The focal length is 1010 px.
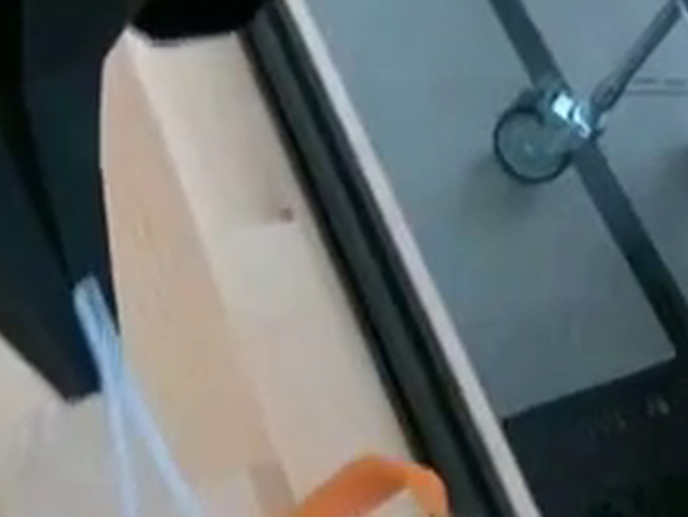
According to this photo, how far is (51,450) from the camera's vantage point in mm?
331

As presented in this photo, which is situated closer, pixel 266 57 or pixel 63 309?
pixel 63 309

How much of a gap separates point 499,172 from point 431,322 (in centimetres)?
116.4

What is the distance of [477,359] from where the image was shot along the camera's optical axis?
1314mm

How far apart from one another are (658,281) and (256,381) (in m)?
1.251

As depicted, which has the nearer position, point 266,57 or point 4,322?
point 4,322

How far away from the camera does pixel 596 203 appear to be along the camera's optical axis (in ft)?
5.150

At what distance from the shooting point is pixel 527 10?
1.794 meters

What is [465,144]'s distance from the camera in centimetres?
154.5

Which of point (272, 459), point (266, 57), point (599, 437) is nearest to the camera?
point (272, 459)

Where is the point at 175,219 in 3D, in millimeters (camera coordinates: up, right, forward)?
(15, -67, 405)

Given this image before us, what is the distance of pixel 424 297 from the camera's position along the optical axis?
406mm

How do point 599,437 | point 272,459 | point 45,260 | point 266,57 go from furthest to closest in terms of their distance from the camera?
point 599,437 > point 266,57 > point 272,459 > point 45,260

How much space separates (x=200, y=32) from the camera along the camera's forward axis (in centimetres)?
26.3

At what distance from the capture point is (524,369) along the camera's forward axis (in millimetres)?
1334

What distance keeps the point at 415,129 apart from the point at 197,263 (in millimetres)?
1155

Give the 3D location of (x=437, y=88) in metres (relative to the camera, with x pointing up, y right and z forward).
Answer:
(0.255, 0.143, 1.593)

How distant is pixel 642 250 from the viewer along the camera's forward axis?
5.075 ft

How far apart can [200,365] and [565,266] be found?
1.163m

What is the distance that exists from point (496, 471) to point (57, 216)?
0.760 feet

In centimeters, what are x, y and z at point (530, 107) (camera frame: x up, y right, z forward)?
(21.0, 26.5, 147.4)

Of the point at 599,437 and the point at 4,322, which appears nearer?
the point at 4,322
